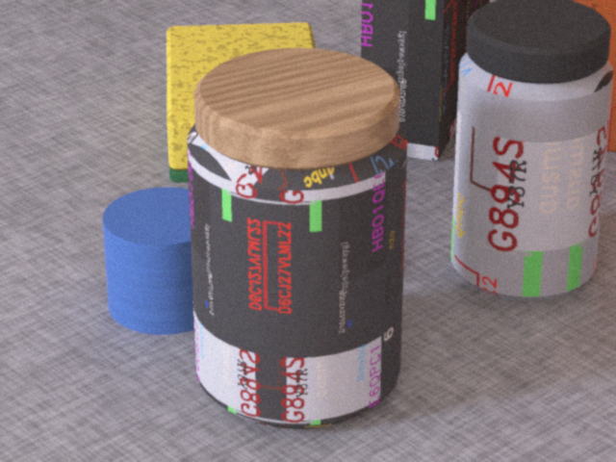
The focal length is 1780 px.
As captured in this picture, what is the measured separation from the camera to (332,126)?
0.596 m

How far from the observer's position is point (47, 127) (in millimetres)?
872

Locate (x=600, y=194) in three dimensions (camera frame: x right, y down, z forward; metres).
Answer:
(0.118, -0.015, 0.720)

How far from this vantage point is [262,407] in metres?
0.645

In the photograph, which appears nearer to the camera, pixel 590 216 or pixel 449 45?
pixel 590 216

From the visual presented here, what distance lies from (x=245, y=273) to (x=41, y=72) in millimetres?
343

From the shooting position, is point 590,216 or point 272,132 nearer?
point 272,132

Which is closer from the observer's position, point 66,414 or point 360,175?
point 360,175

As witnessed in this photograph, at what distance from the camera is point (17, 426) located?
2.153ft

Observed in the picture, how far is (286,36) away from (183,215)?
20.6cm

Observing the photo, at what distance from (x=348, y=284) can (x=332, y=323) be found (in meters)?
0.016

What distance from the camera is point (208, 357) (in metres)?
0.654

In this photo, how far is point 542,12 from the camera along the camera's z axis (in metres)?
0.703

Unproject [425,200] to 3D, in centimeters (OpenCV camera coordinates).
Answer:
(5.3, -1.4, 80.7)

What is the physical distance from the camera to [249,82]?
626 mm

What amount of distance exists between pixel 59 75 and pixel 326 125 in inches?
14.08

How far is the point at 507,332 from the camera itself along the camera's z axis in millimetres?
712

